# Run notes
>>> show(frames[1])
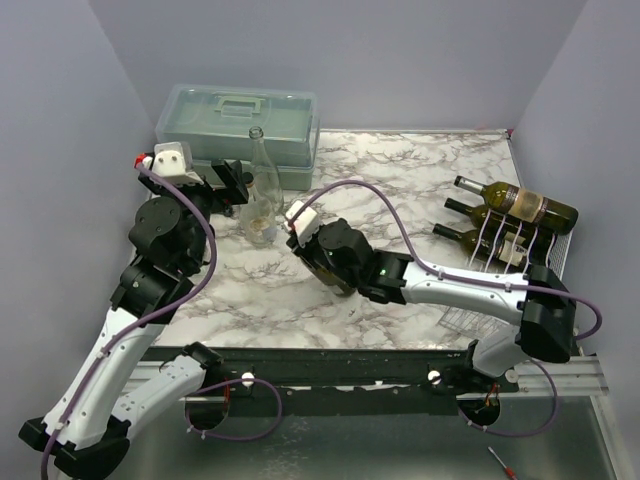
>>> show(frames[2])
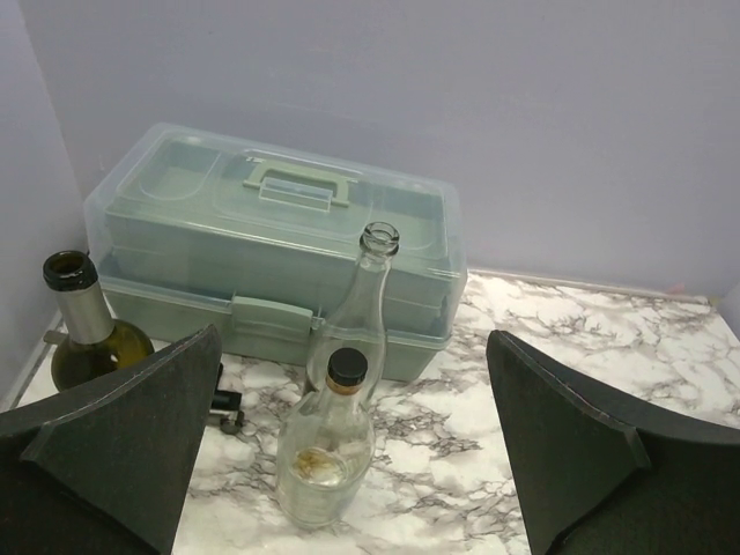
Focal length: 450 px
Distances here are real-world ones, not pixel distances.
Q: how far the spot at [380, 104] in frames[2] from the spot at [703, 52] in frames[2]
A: 41.8 centimeters
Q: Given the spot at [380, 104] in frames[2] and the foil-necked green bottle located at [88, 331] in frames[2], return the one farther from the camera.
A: the spot at [380, 104] in frames[2]
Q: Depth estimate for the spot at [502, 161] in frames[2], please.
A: 67.6 centimeters
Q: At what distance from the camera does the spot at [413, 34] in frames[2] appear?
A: 54.8 centimeters
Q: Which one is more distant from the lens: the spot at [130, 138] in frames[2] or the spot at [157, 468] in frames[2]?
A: the spot at [130, 138] in frames[2]
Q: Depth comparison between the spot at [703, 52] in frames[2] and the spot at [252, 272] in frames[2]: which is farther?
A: the spot at [703, 52] in frames[2]
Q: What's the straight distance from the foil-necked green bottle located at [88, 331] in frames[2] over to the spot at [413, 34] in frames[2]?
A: 47.9 centimeters
